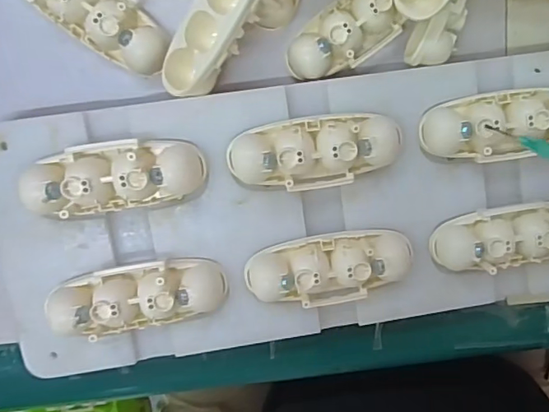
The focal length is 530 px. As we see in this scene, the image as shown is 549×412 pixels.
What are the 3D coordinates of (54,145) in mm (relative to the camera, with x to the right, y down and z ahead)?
(-78, -22, 202)

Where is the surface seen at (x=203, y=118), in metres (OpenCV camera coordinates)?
(-0.025, -0.032, 0.198)

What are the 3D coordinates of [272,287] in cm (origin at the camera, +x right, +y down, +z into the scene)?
(0.0, 3.0, 19.8)

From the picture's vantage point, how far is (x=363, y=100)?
197 millimetres

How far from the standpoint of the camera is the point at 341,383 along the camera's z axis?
40.7 cm

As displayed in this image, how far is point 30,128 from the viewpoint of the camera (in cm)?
20.3

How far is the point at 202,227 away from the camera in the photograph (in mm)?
206

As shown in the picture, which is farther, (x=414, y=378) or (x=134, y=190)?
(x=414, y=378)

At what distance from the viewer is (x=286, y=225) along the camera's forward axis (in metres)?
0.207

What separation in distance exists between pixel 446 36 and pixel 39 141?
15.6 centimetres

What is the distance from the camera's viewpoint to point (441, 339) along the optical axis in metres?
0.235

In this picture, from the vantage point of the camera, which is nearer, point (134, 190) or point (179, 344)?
point (134, 190)

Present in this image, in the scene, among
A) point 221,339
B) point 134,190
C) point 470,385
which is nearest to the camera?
point 134,190

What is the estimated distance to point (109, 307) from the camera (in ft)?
0.647

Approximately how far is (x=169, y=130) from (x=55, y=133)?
4.1 cm

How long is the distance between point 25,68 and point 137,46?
0.174 feet

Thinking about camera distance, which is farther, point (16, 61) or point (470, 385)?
point (470, 385)

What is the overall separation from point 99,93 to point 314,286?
4.54 inches

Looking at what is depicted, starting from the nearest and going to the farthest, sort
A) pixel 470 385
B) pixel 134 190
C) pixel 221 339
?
pixel 134 190
pixel 221 339
pixel 470 385

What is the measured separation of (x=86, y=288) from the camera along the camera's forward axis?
0.205 meters

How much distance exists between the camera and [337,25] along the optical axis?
19.7cm

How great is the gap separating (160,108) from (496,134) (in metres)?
0.124

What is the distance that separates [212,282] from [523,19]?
167mm
